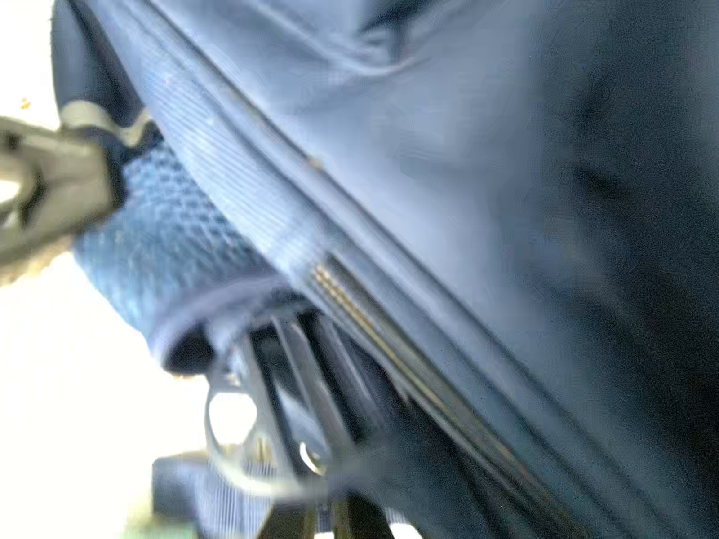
Question: What's the z-distance of point <32, 382> from the camera? Roughly is fine. Answer in a sentence.
Answer: The distance from the camera to point <32, 382> comes out to 6 inches.

Question: Please give distance of point <303, 516> from point <79, 414>. Roughly is fine. Tell me briefly.
Answer: As the crow flies, point <303, 516> to point <79, 414> is 7 inches.

Question: Figure out whether point <158, 446> or point <303, 516> is nearer the camera. Answer in a sentence.
Answer: Comparing point <303, 516> and point <158, 446>, the smaller distance from the camera belongs to point <303, 516>.

Question: Check: point <75, 166> nearer than 1.4 inches to camera? Write 1 for yes and 0 for no.
Answer: 0

